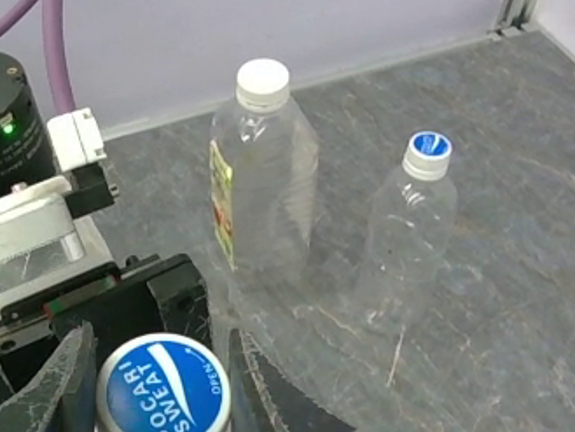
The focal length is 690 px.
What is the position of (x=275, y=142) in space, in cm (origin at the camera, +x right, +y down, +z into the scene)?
(-1.1, -5.8, 54.9)

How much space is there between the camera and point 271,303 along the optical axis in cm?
66.7

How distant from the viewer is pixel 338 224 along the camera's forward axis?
0.733m

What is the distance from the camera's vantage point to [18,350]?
250 mm

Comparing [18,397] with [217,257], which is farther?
[217,257]

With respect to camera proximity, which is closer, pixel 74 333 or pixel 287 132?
pixel 74 333

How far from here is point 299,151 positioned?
56.6 centimetres

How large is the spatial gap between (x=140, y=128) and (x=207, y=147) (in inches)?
4.03

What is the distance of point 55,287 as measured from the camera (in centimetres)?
25.3

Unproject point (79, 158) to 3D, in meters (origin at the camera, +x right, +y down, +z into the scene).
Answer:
(-0.069, -0.019, 0.222)

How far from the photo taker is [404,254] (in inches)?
22.42

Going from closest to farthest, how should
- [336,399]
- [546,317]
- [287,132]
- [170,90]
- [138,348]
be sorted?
[138,348] < [287,132] < [336,399] < [546,317] < [170,90]

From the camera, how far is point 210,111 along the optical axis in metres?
0.848

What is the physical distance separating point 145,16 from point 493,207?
1.449 feet

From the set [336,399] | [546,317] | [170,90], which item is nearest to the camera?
[336,399]

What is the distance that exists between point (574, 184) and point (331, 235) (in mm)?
269

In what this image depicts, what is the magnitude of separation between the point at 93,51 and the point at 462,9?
1.659 ft

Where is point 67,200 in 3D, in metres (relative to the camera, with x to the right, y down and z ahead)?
(-0.073, -0.005, 0.219)

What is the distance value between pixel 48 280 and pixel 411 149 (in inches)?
12.86

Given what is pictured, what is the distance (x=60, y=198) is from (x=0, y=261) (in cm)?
2.8

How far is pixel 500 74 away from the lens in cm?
90.2

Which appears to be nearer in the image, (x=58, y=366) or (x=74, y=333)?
(x=58, y=366)

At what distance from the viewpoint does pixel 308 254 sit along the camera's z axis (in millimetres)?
685
